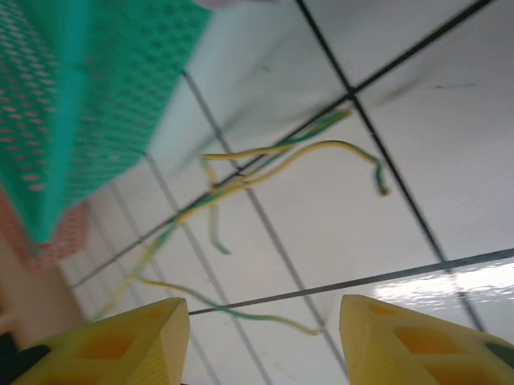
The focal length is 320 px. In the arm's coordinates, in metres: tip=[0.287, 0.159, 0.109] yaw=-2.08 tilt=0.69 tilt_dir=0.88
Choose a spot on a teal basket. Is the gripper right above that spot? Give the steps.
Teal basket: pixel (91, 67)
Going straight down, the gripper lands at: (386, 204)
Error right in the image ≈ -0.099 m
Error up in the image ≈ 0.071 m
Image right, in the arm's axes = (cos(yaw), sin(yaw)) = (cos(-2.08), sin(-2.08)) = (-0.487, -0.873)
Image up, in the arm's axes = (-sin(yaw), cos(yaw)) = (0.873, -0.487)
Move = error right × image right + error up × image up = -0.099 × (-0.487, -0.873) + 0.071 × (0.873, -0.487) = (0.110, 0.052) m
New position = tip + move = (0.287, 0.159) + (0.110, 0.052) = (0.397, 0.211) m
Distance to move = √(0.110² + 0.052²) = 0.122 m
Lined up (within 0.02 m)? 0.122 ≥ 0.02, so no
